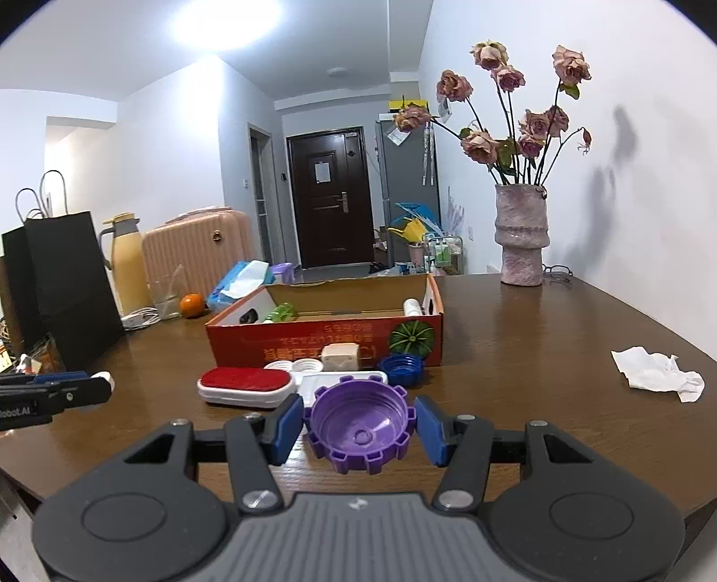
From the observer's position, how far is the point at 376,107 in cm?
413.2

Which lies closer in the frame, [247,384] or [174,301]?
[247,384]

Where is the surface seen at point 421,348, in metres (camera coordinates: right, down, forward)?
(0.076, 0.031, 0.407)

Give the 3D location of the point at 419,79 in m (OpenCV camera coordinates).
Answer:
(0.663, -2.743, 2.965)

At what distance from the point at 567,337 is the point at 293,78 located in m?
4.344

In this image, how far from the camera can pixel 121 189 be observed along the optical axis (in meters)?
2.635

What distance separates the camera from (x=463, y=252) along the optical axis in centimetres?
222.3

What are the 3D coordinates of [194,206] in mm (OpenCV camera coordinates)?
(-1551, -1097, 2710)

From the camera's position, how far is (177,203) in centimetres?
269.6

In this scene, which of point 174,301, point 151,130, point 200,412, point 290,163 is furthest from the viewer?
point 290,163

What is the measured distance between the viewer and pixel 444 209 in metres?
2.779

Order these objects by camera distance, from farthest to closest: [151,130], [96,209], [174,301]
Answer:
1. [96,209]
2. [151,130]
3. [174,301]

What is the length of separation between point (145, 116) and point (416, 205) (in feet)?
9.634

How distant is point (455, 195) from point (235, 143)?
226.0cm

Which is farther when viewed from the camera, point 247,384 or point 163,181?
point 163,181

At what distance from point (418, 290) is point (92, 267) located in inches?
28.34

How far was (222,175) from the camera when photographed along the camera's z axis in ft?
8.708

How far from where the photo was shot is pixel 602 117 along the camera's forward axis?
485 millimetres

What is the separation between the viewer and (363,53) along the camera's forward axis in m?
2.751

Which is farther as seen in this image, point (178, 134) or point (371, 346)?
point (178, 134)

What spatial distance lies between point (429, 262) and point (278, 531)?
2350 millimetres

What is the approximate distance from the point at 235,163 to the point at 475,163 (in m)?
2.393

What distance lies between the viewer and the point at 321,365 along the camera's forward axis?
0.415 metres
